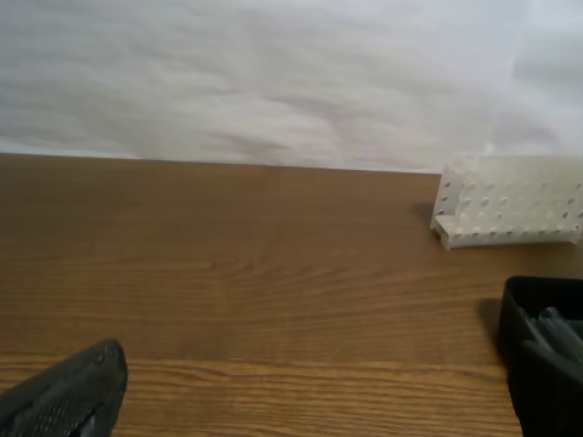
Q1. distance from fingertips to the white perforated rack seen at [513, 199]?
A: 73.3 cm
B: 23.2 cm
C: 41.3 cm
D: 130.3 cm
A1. C

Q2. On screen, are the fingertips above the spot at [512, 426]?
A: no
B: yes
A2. B

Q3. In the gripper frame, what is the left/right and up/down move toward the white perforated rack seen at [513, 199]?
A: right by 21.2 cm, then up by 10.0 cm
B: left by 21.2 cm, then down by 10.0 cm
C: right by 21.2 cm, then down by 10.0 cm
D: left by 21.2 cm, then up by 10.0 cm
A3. C

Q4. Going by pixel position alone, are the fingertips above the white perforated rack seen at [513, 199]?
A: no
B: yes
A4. A

